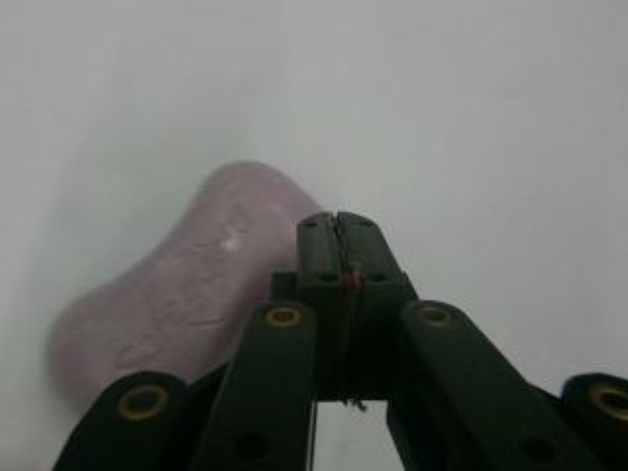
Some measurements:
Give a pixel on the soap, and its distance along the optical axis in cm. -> (183, 285), 13.7 centimetres
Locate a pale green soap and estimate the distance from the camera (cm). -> not in frame
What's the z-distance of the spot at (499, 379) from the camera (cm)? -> 6.2
